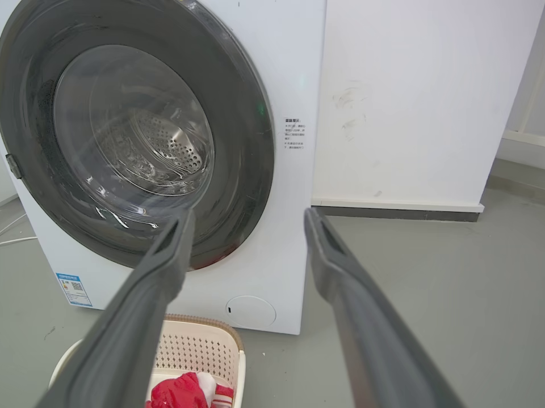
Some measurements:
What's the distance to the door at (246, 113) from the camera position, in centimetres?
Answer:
Approximately 36.7 cm
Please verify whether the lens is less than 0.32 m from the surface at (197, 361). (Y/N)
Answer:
N
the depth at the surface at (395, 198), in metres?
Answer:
Approximately 1.122 m
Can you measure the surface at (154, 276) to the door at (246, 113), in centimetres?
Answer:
Approximately 32.1 cm
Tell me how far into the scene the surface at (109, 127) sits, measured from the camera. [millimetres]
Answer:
Approximately 504 mm
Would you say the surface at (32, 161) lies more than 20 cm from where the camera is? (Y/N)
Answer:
Y
